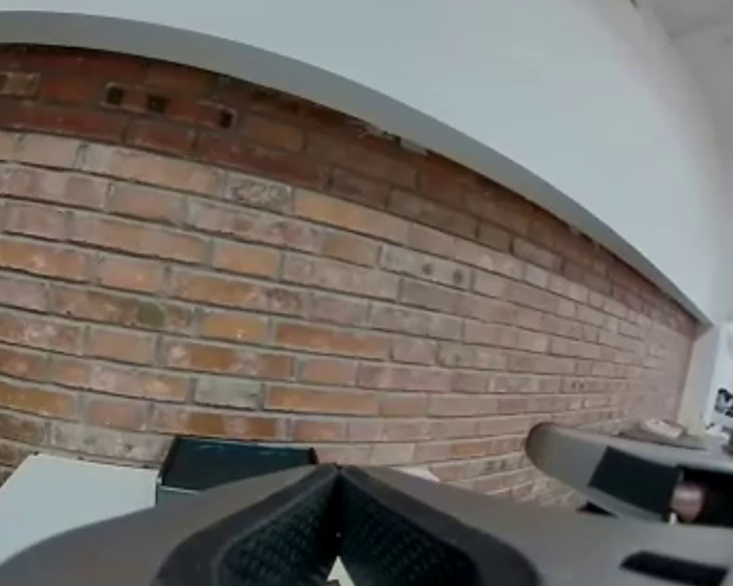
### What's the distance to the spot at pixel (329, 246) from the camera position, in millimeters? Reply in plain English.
The estimated depth of the spot at pixel (329, 246) from the camera is 582 millimetres.

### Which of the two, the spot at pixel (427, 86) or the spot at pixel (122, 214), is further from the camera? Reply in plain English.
For the spot at pixel (427, 86) versus the spot at pixel (122, 214), the deeper object is the spot at pixel (427, 86).

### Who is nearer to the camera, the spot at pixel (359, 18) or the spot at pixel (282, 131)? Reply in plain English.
In this photo, of the spot at pixel (359, 18) and the spot at pixel (282, 131), the one closer to the camera is the spot at pixel (359, 18).

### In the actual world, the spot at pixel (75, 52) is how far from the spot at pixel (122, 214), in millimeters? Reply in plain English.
The 3D distance between the spot at pixel (75, 52) and the spot at pixel (122, 214) comes to 329 millimetres.

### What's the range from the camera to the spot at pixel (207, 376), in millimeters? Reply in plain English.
The z-distance from the camera to the spot at pixel (207, 376) is 493 millimetres.

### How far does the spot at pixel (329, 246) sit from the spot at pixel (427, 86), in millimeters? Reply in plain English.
Going straight from the spot at pixel (427, 86) to the spot at pixel (329, 246) covers 328 millimetres.

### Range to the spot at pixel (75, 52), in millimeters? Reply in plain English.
As far as I can tell, the spot at pixel (75, 52) is 359 millimetres from the camera.

